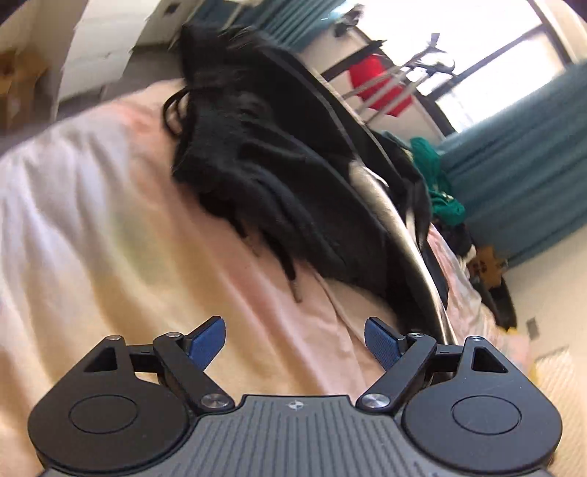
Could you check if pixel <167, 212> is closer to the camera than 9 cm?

Nope

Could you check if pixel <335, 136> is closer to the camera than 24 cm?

Nope

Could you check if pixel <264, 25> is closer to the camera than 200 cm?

Yep

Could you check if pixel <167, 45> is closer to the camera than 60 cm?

Nope

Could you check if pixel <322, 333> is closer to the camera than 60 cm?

Yep

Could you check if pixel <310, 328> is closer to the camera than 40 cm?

Yep

